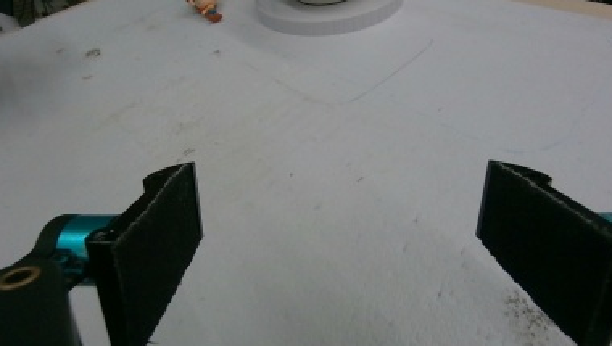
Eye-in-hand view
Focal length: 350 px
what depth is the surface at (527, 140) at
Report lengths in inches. about 8.8 in
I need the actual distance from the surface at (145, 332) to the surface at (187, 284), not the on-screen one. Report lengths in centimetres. about 12.1 cm
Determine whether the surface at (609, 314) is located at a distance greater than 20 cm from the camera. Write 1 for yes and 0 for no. 0
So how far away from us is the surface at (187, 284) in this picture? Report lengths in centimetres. about 18.4 cm
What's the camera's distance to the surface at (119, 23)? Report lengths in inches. about 17.4 in
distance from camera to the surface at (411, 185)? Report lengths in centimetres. about 21.1 cm
